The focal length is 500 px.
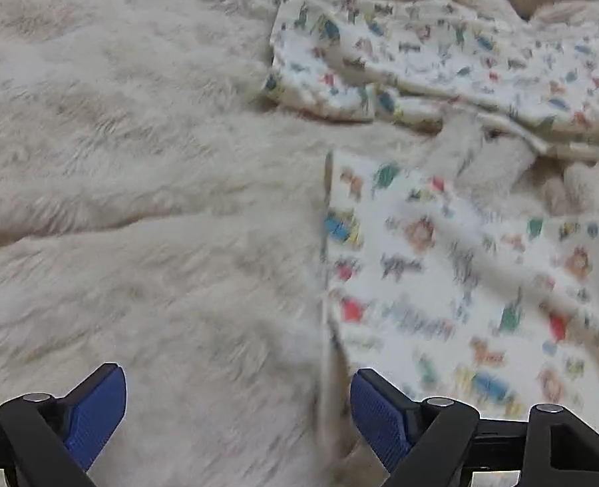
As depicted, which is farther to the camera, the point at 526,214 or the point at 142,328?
the point at 526,214

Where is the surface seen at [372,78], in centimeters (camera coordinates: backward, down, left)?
(-38.4, -13.1, -6.0)

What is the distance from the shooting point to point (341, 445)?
6.77 inches

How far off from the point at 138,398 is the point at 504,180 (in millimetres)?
257

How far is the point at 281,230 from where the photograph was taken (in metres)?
0.244

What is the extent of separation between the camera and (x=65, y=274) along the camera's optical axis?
0.644ft

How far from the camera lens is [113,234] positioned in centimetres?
22.1

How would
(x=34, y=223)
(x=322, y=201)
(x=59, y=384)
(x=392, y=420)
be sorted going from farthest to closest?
(x=322, y=201) → (x=34, y=223) → (x=59, y=384) → (x=392, y=420)

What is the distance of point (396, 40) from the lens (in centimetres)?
44.8

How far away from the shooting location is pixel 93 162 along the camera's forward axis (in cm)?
25.3

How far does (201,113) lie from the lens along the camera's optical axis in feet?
1.012

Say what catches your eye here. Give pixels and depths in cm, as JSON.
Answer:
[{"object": "printed garment", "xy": [555, 292], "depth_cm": 21.7}]

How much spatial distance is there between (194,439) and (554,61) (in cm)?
44.2

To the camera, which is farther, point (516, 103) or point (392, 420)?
point (516, 103)

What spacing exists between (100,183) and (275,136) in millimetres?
121

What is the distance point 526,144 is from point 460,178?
8.6 cm

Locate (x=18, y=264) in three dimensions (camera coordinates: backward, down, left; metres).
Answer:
(-0.194, 0.009, 0.121)

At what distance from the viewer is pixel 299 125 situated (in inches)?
13.04
